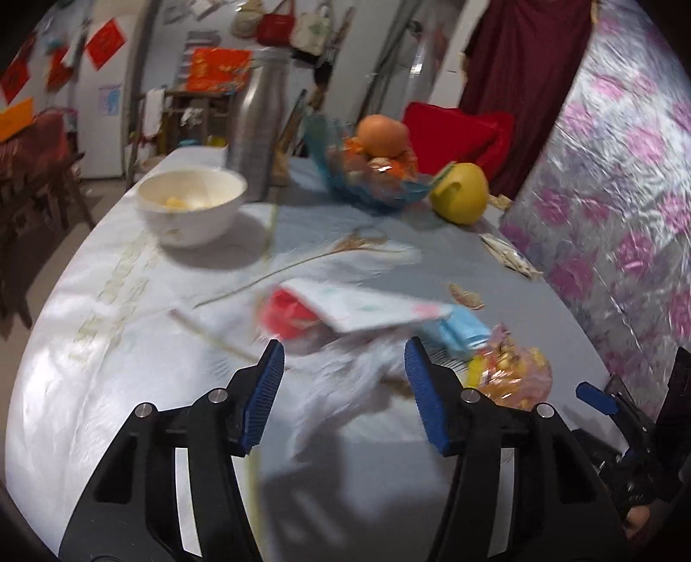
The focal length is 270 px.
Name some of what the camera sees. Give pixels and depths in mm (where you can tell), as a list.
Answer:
- blue scrap [457, 333]: 217 mm
- white bowl [192, 203]
- red cup [285, 318]: 173 mm

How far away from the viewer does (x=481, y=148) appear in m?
0.753

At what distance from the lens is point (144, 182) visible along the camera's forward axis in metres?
0.202

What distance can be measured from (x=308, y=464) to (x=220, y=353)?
0.095 meters

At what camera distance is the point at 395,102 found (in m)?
1.956

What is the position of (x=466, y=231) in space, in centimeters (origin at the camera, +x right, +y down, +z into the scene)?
(24.8, -9.5, 50.7)

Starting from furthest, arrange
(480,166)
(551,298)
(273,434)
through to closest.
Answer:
(480,166) > (551,298) > (273,434)

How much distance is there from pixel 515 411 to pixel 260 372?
90 mm

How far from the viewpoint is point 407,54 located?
1.641 m

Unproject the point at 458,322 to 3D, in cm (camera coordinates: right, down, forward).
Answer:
(10.0, 4.0, 22.2)

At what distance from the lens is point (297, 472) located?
0.402 feet

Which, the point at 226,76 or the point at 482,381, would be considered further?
the point at 226,76

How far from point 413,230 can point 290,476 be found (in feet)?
1.249

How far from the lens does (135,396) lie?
0.117 meters

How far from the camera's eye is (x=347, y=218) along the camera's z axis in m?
0.376

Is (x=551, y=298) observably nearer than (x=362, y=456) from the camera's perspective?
No

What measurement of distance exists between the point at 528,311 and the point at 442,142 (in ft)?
2.610

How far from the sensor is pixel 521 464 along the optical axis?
53 mm
